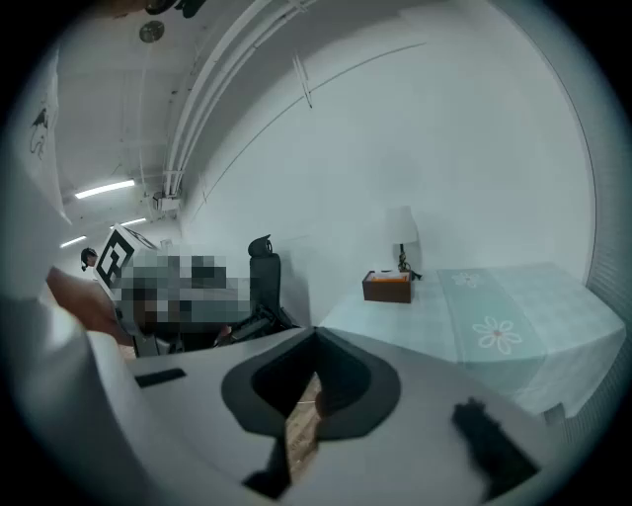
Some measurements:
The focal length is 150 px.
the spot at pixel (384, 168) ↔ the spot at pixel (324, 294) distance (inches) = 39.1
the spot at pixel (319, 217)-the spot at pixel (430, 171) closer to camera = spot at pixel (430, 171)
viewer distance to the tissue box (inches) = 21.9
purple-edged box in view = nope
